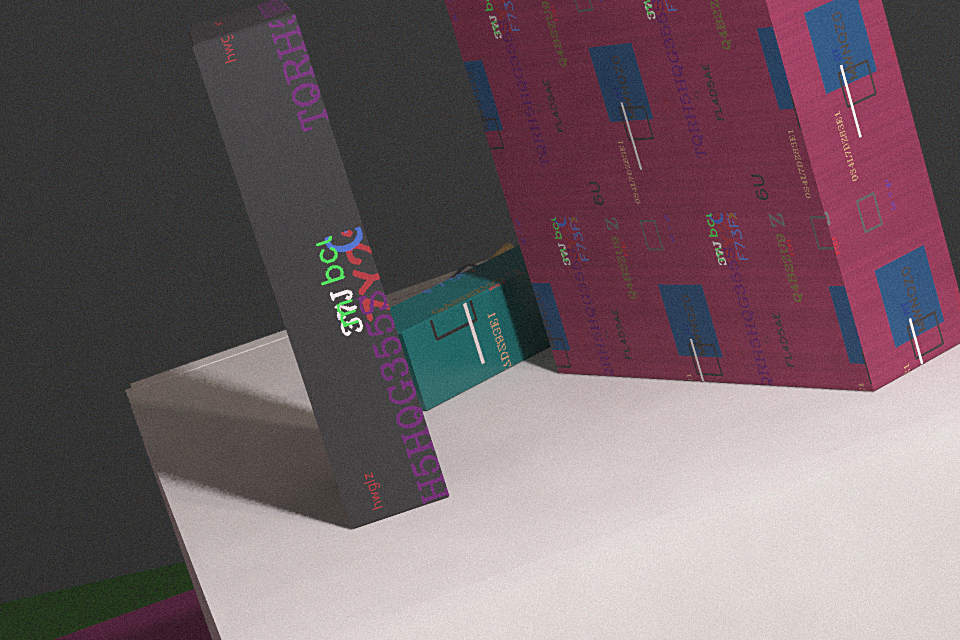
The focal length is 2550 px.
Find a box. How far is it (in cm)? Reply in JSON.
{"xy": [318, 260], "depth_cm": 94.3}
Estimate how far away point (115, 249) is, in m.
4.353
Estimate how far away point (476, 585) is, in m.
0.860
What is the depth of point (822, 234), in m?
0.924
